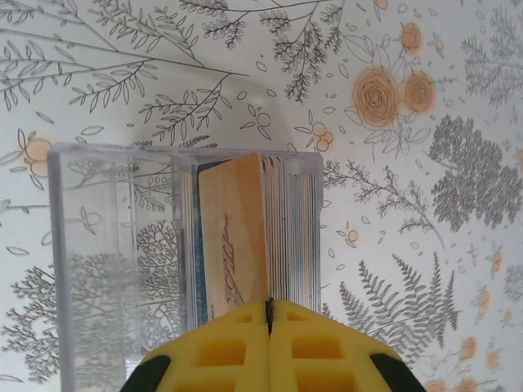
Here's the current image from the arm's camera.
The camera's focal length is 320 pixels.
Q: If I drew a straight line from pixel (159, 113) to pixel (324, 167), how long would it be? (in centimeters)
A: 9.9cm
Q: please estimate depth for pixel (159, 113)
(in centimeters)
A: 15.5cm
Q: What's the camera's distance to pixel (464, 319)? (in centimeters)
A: 26.2cm
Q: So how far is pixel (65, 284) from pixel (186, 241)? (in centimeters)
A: 5.6cm
